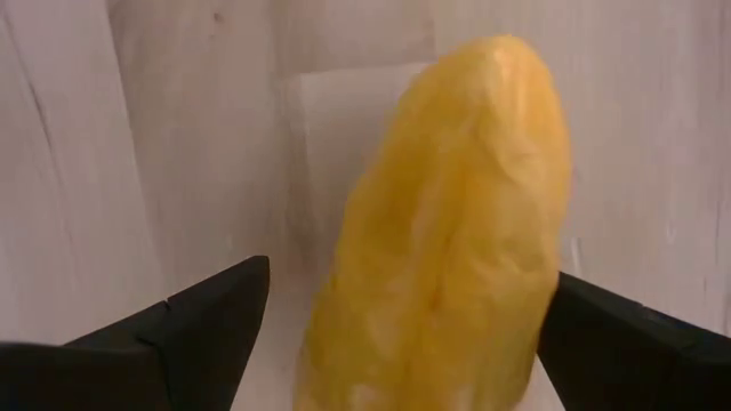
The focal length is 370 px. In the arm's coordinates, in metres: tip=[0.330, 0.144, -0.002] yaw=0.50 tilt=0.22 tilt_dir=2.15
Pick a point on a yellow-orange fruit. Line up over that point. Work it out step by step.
Yellow-orange fruit: pixel (457, 230)
Going straight down, the gripper lands at: (398, 271)
Offset right in the picture ≈ 0.007 m
Offset up in the picture ≈ 0.020 m
Picture right, in the arm's axes = (cos(yaw), sin(yaw)) = (cos(0.50), sin(0.50)) = (0.878, 0.479)
Picture up, in the arm's axes = (-sin(yaw), cos(yaw)) = (-0.479, 0.878)
Move = offset right × picture right + offset up × picture up = 0.007 × (0.878, 0.479) + 0.020 × (-0.479, 0.878) = (-0.003, 0.021) m
Goal = tip + move = (0.330, 0.144) + (-0.003, 0.021) = (0.327, 0.165) m
Length of the move = √((-0.003)² + 0.021²) = 0.021 m
Lined up before moving (within 0.02 m)? 0.021 ≥ 0.02, so no
